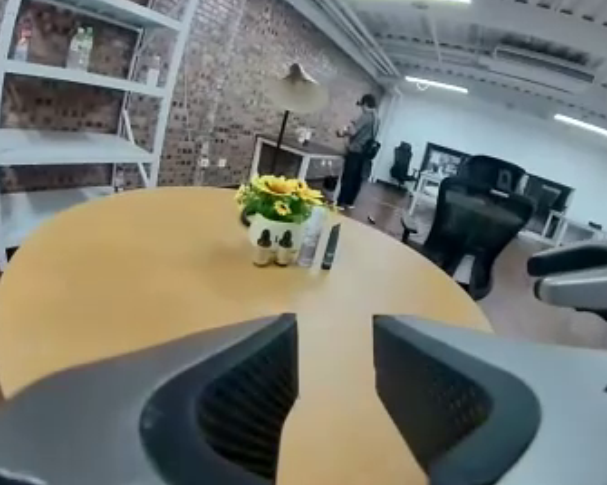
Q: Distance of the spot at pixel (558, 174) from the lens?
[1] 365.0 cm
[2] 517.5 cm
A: [1]
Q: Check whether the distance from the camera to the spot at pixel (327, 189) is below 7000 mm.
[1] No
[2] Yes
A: [2]
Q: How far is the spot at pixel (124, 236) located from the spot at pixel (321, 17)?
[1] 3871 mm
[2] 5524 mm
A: [1]
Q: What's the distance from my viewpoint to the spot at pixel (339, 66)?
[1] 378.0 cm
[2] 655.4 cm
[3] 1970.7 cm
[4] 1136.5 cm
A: [1]
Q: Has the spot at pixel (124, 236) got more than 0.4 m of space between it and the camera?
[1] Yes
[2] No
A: [1]
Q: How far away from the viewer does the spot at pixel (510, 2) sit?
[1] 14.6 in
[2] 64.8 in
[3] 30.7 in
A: [2]
